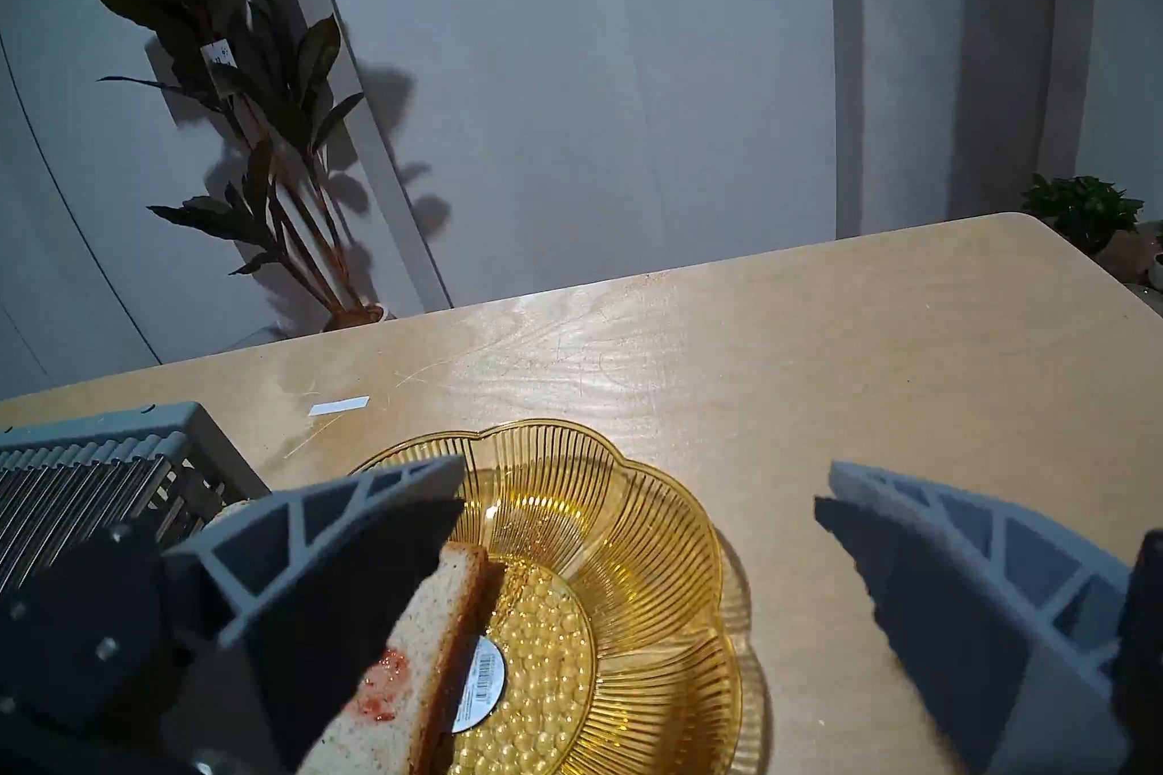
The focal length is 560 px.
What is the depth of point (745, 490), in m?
0.258
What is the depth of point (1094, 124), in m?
1.498
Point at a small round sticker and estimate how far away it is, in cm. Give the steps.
Position in the image: (487, 674)
Edge pixels: (472, 727), (496, 646)
Apparent size = √((496 − 472)² + (727 − 646)²) = 84 px
Physical size ≈ 3.1 cm
Depth = focal length × physical size ÷ apparent size = 560 × 3.1 ÷ 84 = 20.7 cm
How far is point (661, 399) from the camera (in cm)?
31.8
